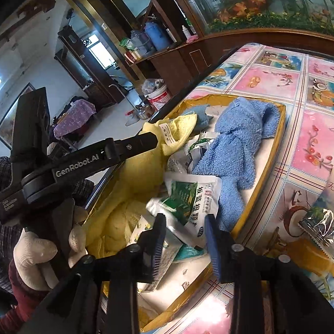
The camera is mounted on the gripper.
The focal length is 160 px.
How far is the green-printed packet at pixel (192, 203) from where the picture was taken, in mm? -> I'd say 156 mm.
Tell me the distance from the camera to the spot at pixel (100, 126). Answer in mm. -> Close to 3155 mm.
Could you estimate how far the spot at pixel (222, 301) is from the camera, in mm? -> It's roughly 106 mm from the lens.
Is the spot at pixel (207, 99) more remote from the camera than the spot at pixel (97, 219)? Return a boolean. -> true
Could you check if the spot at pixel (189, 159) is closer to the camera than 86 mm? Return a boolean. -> false
